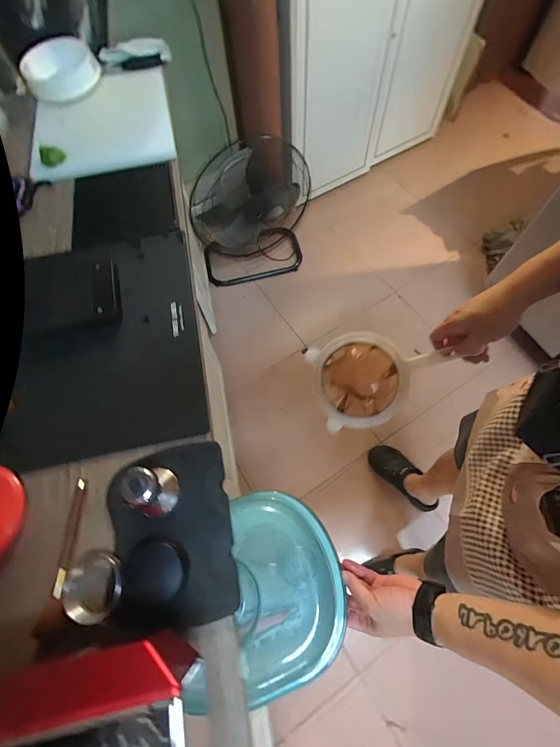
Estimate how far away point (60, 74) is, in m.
0.784
